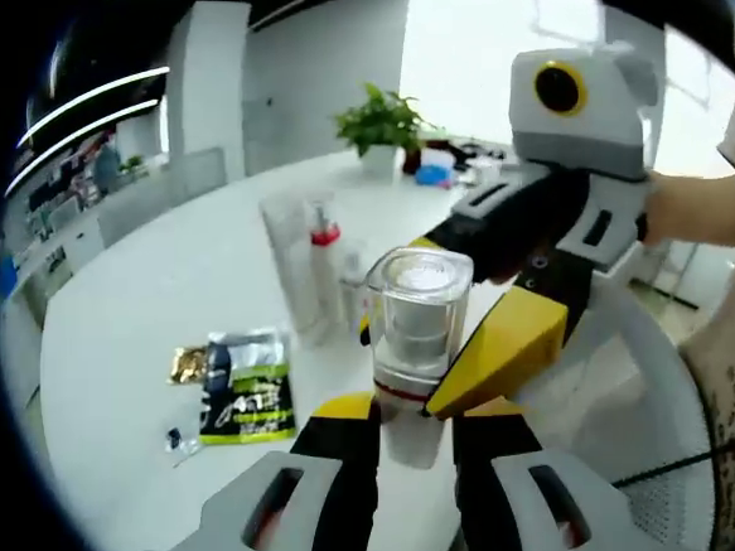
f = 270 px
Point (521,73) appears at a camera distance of 8.7 centimetres.
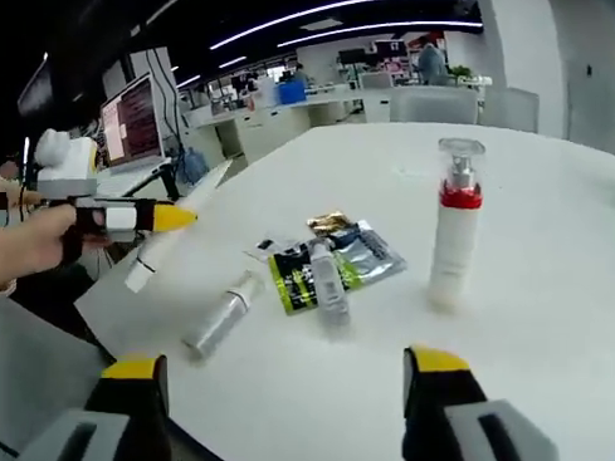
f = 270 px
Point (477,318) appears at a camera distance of 22.2 centimetres.
